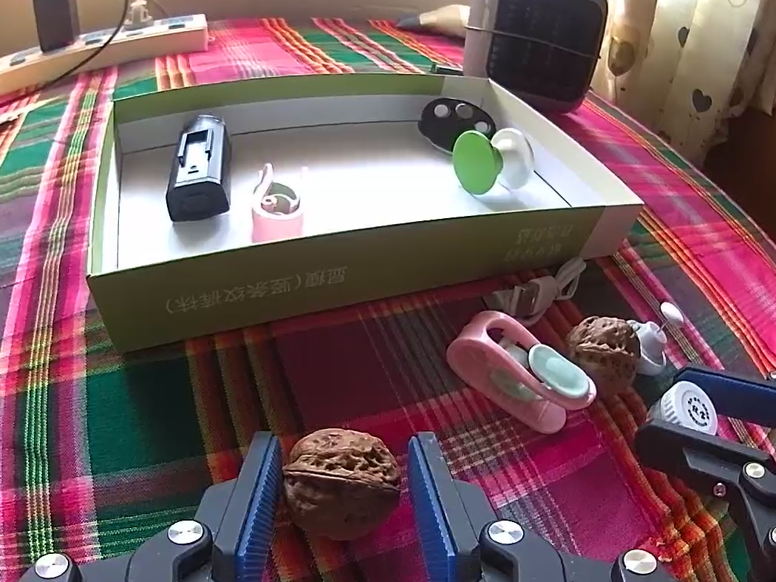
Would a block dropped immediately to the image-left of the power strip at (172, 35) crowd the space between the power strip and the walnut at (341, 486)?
no
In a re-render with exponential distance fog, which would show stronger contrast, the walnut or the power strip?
the walnut
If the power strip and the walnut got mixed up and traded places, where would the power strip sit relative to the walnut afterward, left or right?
right
